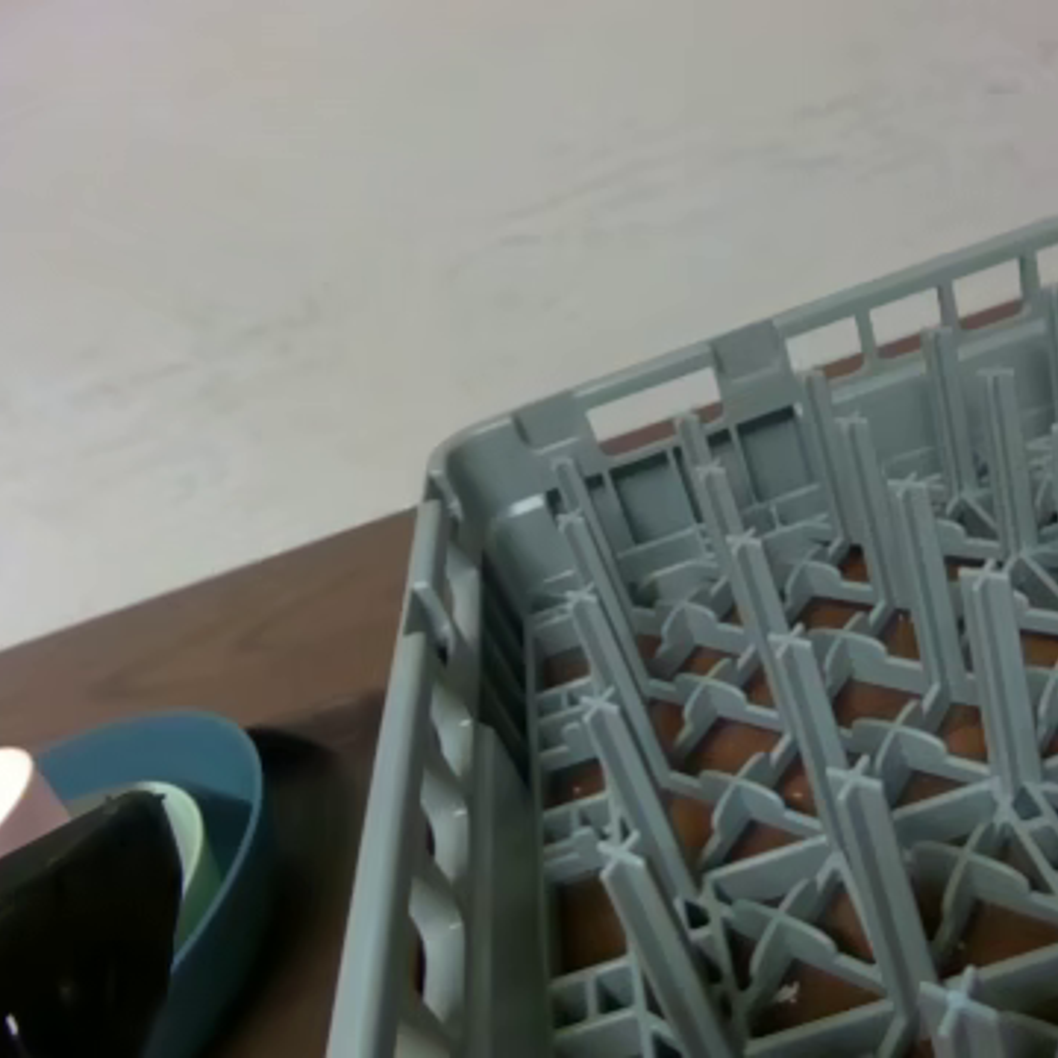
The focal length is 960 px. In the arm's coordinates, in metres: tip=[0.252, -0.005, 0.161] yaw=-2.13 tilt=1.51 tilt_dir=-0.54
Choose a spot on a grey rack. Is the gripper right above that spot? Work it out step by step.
Grey rack: at (577, 468)
Where the gripper would land: below the image
Offset right in the image: about -0.060 m
Offset up in the image: about 0.331 m
Image right, in the arm's axes = (cos(yaw), sin(yaw)) = (cos(-2.13), sin(-2.13)) = (-0.531, -0.848)
Image up, in the arm's axes = (-sin(yaw), cos(yaw)) = (0.848, -0.531)
Move = offset right * image right + offset up * image up = -0.060 * (-0.531, -0.848) + 0.331 * (0.848, -0.531) = (0.313, -0.125) m
New position = tip + move = (0.252, -0.005) + (0.313, -0.125) = (0.565, -0.130) m
Length of the move = sqrt(0.313^2 + (-0.125)^2) = 0.337 m
Lined up (within 0.02 m)? 0.337 >= 0.02, so no
